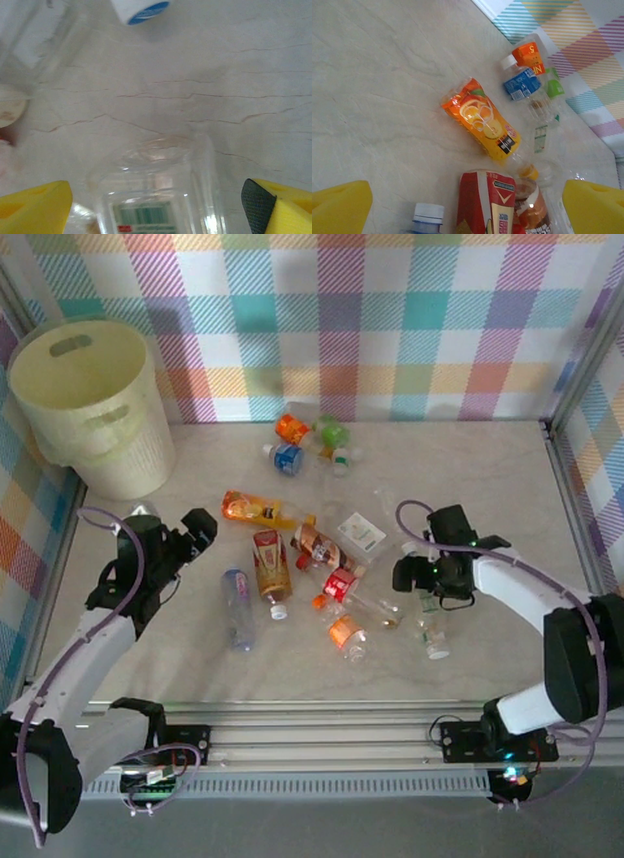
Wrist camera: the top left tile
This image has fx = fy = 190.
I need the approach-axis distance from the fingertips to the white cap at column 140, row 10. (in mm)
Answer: 40 millimeters.
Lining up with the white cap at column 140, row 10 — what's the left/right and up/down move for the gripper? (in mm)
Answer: Left 8 millimeters and up 79 millimeters.
